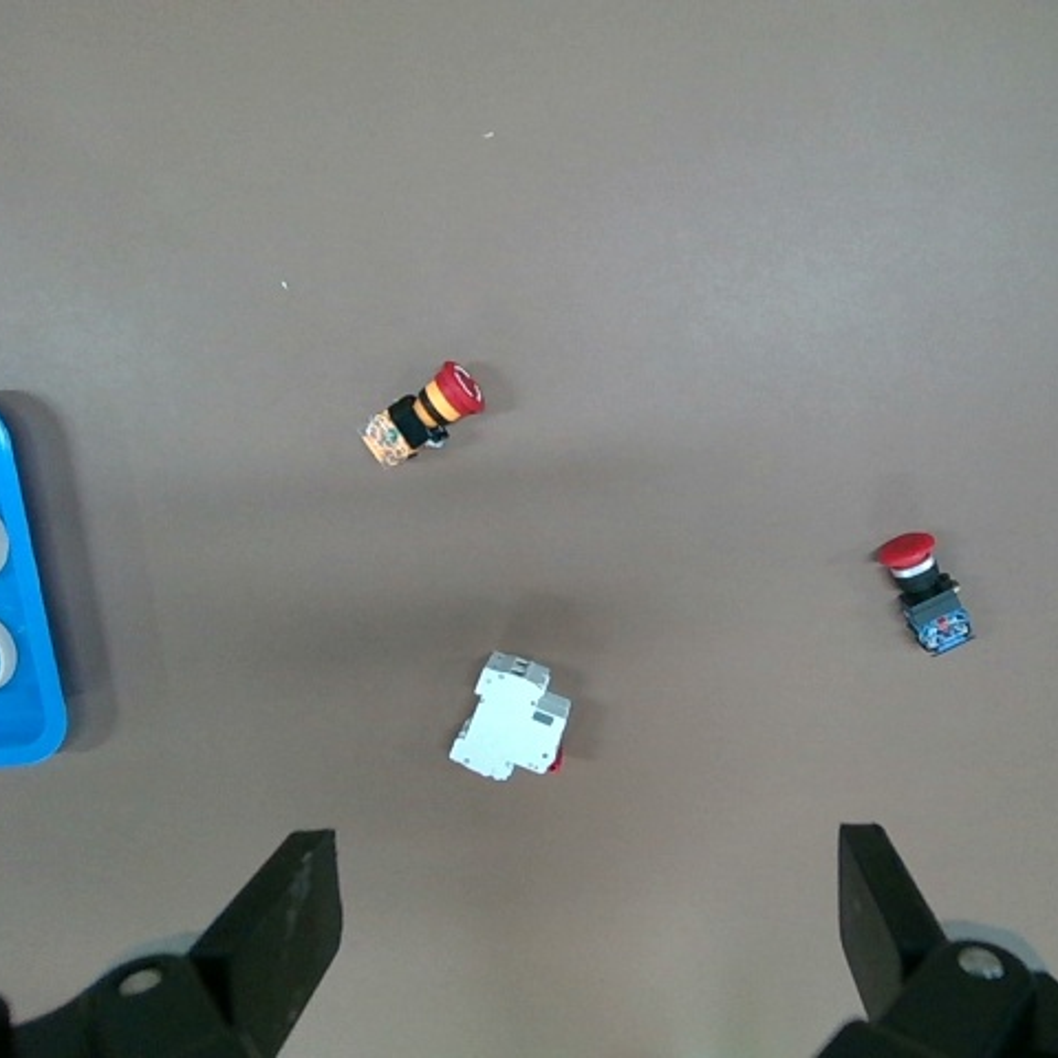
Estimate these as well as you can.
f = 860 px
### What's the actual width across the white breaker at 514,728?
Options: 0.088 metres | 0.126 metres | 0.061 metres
0.061 metres

